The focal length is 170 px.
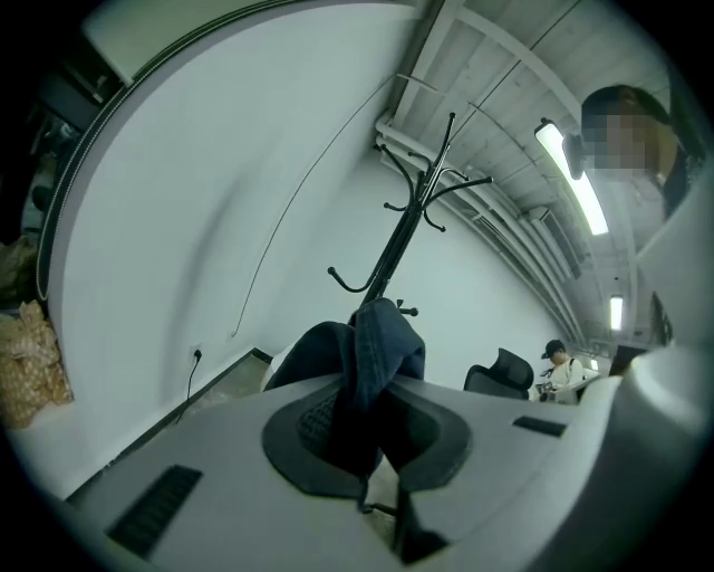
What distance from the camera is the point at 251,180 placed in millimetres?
528

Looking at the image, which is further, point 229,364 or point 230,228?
point 229,364

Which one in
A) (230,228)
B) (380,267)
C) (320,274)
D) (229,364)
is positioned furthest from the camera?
(320,274)

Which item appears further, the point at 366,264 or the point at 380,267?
the point at 366,264

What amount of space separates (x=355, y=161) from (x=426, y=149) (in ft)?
2.416

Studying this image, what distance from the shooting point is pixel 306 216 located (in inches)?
48.88

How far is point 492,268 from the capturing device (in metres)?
1.958

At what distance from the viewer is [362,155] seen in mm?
1626

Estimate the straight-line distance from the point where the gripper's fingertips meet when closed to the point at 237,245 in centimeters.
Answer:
82.2

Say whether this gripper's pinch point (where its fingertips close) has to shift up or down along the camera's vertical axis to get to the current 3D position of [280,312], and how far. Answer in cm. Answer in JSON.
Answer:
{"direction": "down", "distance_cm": 20.2}

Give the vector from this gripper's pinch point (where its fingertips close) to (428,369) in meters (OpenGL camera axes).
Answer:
(0.833, -0.929, -1.686)

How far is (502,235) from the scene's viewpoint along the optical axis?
1666mm

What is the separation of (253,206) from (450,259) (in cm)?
198.0

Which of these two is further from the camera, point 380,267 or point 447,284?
point 447,284

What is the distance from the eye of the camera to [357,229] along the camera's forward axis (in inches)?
66.80

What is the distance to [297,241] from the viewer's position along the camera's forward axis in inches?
53.85

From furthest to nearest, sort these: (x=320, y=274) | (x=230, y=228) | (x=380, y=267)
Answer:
(x=320, y=274) → (x=230, y=228) → (x=380, y=267)

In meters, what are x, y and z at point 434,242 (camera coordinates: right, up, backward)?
(0.889, 0.505, -1.828)

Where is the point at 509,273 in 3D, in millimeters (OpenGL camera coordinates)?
(2249, 198, -2010)

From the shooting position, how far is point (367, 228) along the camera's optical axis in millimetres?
1713

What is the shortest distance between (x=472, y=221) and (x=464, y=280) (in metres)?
0.783

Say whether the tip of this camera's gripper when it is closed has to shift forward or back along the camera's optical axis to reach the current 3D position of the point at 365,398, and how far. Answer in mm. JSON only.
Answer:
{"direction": "back", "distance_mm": 22}

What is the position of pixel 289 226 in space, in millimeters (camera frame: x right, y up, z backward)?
(-469, 413, -1075)

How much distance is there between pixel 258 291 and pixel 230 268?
0.448 m

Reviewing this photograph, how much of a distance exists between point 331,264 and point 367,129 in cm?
137.9

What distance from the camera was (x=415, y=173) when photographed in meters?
1.741

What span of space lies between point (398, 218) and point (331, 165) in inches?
36.79
